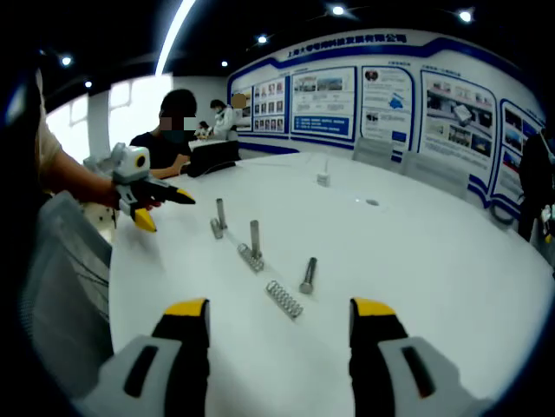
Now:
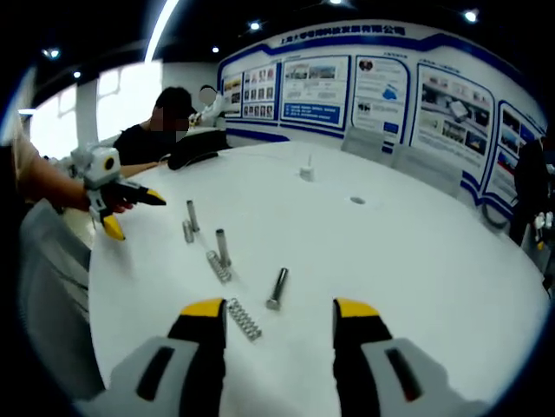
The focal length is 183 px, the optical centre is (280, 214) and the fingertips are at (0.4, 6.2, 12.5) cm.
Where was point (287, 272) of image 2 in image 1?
[316, 261]
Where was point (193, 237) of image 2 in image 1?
[222, 234]
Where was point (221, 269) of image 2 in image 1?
[253, 260]
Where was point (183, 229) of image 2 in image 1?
[211, 227]
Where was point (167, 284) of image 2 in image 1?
[199, 274]
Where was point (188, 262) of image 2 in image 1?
[218, 256]
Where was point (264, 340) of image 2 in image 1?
[302, 320]
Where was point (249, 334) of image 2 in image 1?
[291, 312]
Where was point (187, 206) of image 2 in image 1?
[217, 204]
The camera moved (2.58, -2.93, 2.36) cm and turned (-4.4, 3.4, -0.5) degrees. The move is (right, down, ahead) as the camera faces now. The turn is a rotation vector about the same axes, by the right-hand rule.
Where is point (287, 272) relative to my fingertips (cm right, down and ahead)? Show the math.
Same point in image 1: (316, 261)
Lens distortion: small
With the camera's turn undone = (316, 261) rotated by (4.4, -3.4, 0.5) degrees = (304, 246)
Disparity in y = 246 - 272 = -26 px
Pixels from centre = 246 - 214 = 32 px
Depth = (focal length * move down - pixels from centre * move ahead) / disparity = (183 * (-2.93) - 32 * 2.36) / (-26) = (-536.19 - 75.52) / (-26) = -611.71 / (-26) = 23.5 cm
Right of the camera ~ 1.0 cm
Down from the camera ~ 7.7 cm
From the fingertips = (right, down, depth) - fingertips = (1.0, 7.7, 23.5) - (0.4, 6.2, 12.5) = (0.6, 1.5, 11.0) cm
Between the fingers? no
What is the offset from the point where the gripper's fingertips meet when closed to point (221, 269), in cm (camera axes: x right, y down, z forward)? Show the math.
Same point in image 1: (253, 260)
Lens distortion: too large to triangulate
Estimated depth ~ 22.7 cm
Right of the camera ~ -7.8 cm
Down from the camera ~ 7.3 cm
From the fingertips = (right, down, depth) - fingertips = (-7.8, 7.3, 22.7) - (0.4, 6.2, 12.5) = (-8.2, 1.1, 10.2) cm
Between the fingers? no
